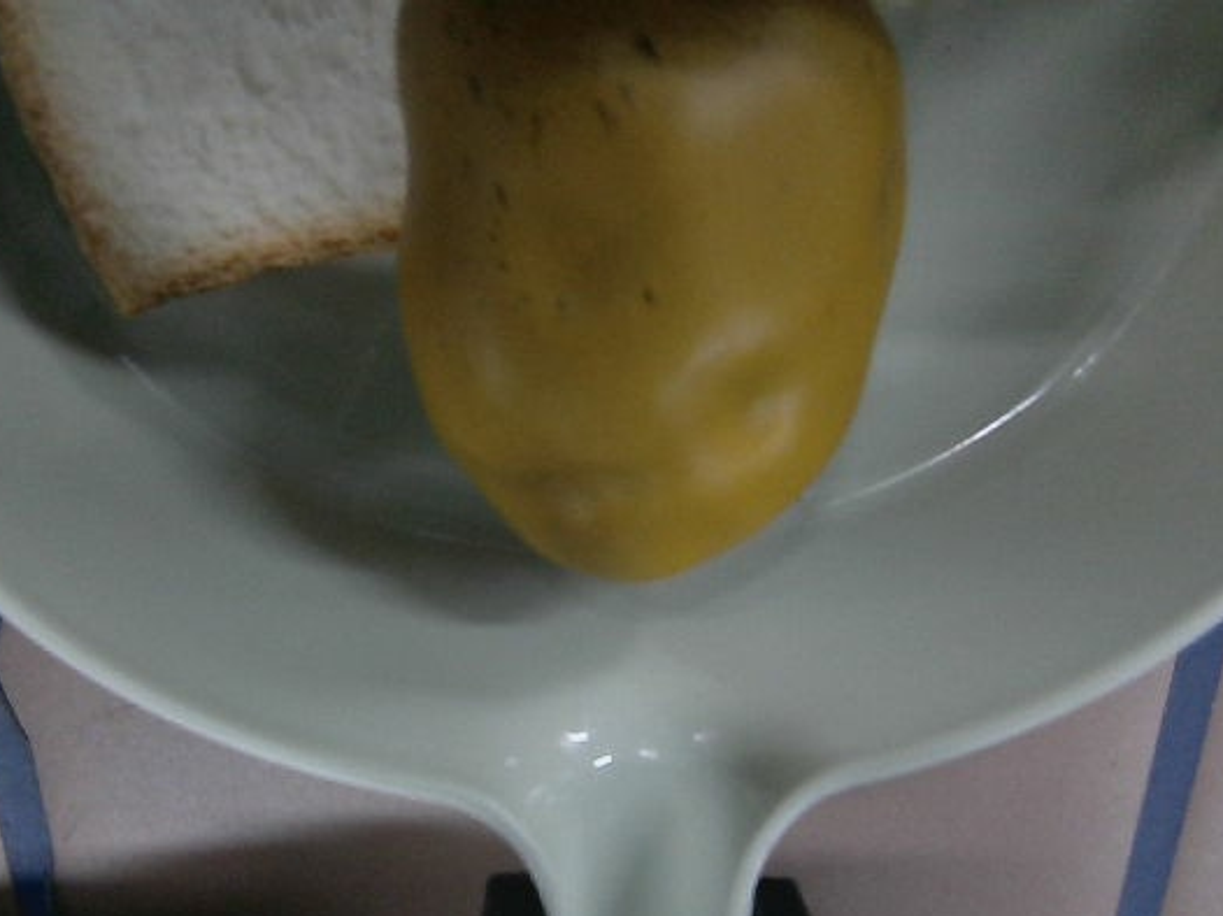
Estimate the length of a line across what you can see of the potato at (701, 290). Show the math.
Real size: about 6.1 cm
Edges: (401, 290), (889, 290)
Apparent size = 889 - 401 = 488 px
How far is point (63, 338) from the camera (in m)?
0.167
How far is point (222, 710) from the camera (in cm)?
14.1
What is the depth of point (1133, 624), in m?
0.141
